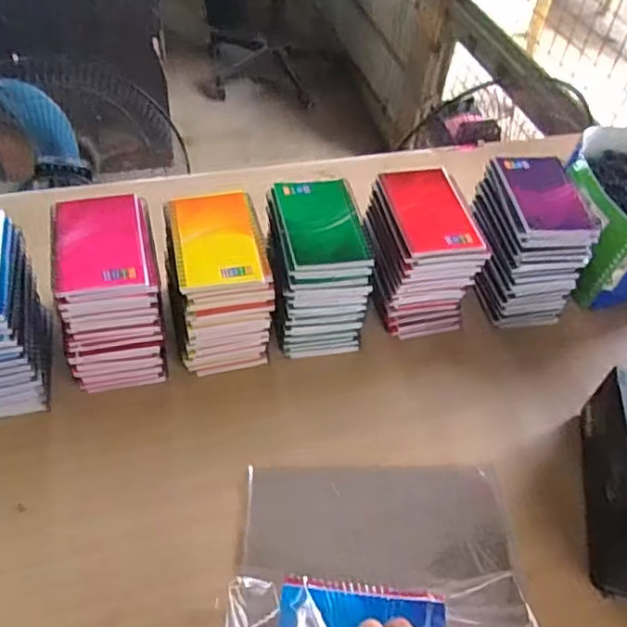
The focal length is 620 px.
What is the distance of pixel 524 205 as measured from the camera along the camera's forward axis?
2.434ft

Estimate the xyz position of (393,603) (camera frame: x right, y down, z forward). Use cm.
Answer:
(6.4, 23.1, 49.7)

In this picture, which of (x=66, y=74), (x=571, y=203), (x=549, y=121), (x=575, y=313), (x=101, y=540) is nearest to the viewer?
(x=101, y=540)

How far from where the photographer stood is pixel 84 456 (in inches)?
24.35

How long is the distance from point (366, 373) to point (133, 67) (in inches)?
75.17

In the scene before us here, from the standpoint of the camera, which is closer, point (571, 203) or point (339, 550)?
point (339, 550)

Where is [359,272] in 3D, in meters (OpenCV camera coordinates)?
(0.047, -0.043, 0.642)

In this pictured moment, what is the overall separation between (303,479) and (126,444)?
183mm

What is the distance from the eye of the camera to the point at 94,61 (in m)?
2.150

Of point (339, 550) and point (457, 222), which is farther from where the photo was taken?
point (457, 222)

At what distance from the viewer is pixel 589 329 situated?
80.9 centimetres

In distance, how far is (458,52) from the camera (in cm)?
215.9

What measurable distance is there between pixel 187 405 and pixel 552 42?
59.64 inches

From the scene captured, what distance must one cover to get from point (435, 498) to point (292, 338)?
23.7 centimetres

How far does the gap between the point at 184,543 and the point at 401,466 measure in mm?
223

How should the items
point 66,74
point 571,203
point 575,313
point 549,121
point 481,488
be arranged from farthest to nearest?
point 66,74
point 549,121
point 575,313
point 571,203
point 481,488

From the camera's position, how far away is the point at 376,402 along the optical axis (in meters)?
0.686

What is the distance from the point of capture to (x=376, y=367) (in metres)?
0.720

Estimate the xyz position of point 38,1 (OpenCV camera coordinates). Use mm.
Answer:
(-880, -999, 1995)

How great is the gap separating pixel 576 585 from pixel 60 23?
2195 millimetres

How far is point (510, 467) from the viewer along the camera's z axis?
65.2 cm

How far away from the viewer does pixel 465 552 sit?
0.573 meters

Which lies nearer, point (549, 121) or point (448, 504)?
point (448, 504)
